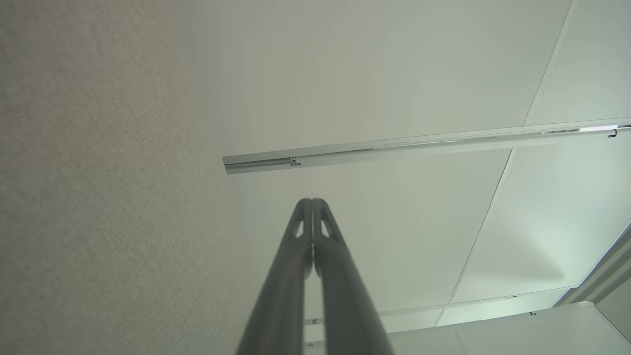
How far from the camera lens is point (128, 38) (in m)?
0.19

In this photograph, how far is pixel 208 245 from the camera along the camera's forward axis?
0.31 m

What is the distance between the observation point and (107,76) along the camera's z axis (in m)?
0.17

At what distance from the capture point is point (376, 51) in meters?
0.54

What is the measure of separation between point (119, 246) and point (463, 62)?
0.72 metres

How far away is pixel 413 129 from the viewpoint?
0.66 meters

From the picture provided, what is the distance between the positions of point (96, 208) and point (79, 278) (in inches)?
1.72

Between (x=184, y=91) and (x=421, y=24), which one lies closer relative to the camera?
(x=184, y=91)

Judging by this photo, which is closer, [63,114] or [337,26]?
[63,114]

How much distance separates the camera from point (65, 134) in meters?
0.13

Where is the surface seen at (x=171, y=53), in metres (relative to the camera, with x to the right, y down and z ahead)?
(-0.162, -0.150, 0.261)

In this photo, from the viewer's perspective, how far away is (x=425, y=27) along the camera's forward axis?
20.69 inches

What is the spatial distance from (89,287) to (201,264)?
141 mm

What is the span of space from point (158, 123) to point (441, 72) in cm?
61.8

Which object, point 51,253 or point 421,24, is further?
point 421,24

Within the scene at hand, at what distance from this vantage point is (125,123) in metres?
0.18

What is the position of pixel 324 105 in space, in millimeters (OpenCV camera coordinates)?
(19, -205, 596)
